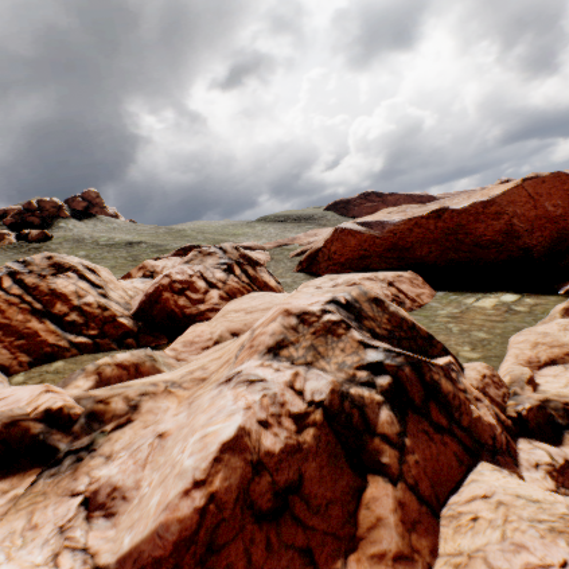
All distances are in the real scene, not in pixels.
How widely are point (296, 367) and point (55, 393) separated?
11.6 m

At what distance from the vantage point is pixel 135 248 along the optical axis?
68023 mm

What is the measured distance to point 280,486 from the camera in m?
11.1

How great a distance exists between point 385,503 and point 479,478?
3.36 meters

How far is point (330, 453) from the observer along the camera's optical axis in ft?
40.4

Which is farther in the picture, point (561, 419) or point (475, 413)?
point (561, 419)

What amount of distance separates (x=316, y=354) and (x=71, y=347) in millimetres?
20995

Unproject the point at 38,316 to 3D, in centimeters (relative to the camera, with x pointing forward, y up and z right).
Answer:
(2955, -221, -1741)

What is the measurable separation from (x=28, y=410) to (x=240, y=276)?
2264 centimetres

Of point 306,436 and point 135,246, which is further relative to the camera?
point 135,246

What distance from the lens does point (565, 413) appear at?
719 inches

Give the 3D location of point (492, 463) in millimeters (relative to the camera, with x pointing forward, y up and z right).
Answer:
(15046, -5633, 6612)

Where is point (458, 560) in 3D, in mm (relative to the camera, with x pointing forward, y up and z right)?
(11020, -6289, 3947)

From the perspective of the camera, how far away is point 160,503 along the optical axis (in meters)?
10.6

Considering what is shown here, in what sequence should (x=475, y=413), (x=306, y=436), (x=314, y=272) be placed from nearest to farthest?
(x=306, y=436), (x=475, y=413), (x=314, y=272)

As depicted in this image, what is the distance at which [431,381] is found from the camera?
1537 centimetres

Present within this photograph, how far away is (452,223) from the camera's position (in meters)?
46.6

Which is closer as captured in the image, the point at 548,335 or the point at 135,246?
the point at 548,335

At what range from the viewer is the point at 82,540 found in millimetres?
12233

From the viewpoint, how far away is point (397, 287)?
37.7m

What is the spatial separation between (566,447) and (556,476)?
1899mm

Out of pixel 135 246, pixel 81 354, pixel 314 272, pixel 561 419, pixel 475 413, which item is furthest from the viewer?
pixel 135 246

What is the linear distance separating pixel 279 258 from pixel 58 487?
4613 centimetres
